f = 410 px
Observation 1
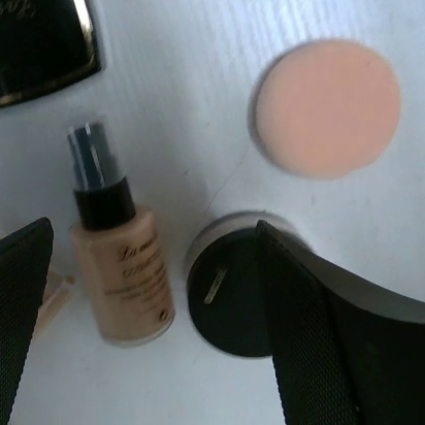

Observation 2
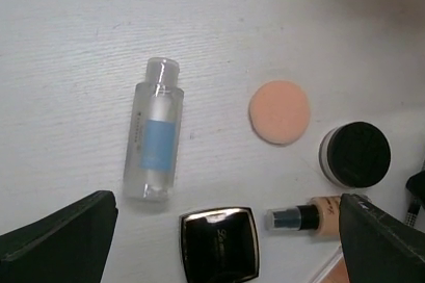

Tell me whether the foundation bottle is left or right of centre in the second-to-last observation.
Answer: left
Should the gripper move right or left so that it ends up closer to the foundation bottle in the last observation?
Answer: right
